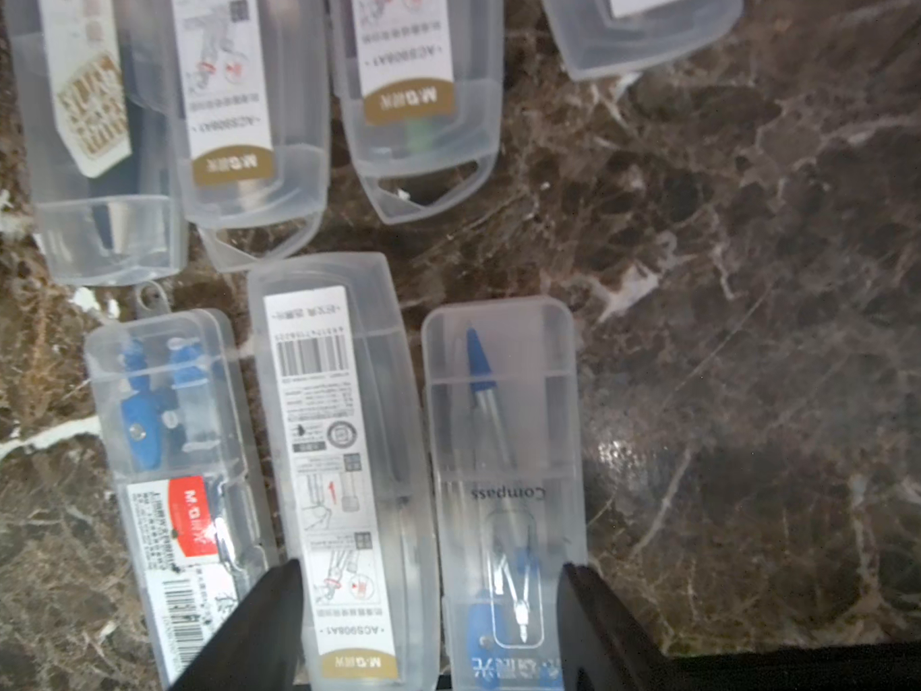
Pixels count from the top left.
Follow the gripper's pointing line: does it get within 30 millimetres of the red label?
A: Yes
B: No
B: No
In the direction the fingers point, how far is the red label ahead of the jaws?
A: 40 millimetres
B: 70 millimetres
A: 40 millimetres
